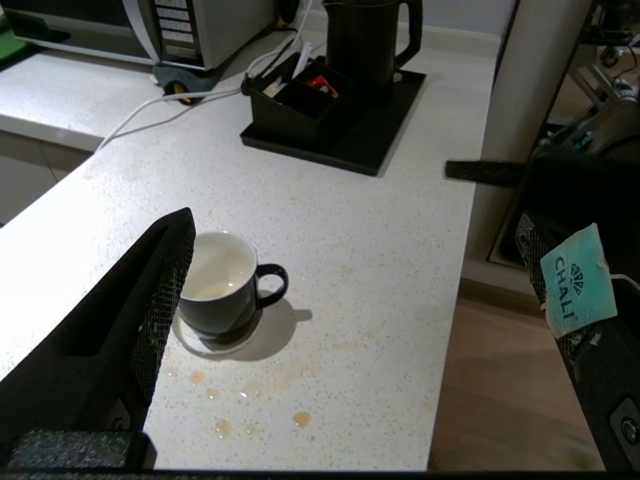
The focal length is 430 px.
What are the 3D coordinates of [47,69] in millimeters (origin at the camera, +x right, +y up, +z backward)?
(-580, 362, -918)

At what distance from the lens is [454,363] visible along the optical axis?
4.422ft

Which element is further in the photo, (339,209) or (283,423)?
(339,209)

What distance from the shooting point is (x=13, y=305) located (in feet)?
1.615

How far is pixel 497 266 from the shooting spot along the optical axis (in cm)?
141.1

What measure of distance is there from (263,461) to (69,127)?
0.680m

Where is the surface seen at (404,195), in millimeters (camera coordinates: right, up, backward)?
(124, 66, -648)

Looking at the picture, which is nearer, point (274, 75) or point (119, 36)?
point (274, 75)

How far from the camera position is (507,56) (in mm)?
987

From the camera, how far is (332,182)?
0.667 m

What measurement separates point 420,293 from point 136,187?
0.439 metres

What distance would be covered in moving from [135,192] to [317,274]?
0.307 m

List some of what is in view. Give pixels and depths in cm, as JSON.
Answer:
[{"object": "kettle", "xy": [364, 40], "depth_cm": 72.0}, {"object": "cup", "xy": [224, 287], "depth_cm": 42.4}]

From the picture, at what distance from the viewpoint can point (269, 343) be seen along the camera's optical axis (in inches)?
18.48

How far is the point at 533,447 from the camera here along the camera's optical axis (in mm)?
1187

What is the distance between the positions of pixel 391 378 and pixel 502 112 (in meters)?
0.863

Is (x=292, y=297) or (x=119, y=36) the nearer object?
(x=292, y=297)

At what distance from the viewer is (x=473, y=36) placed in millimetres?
993
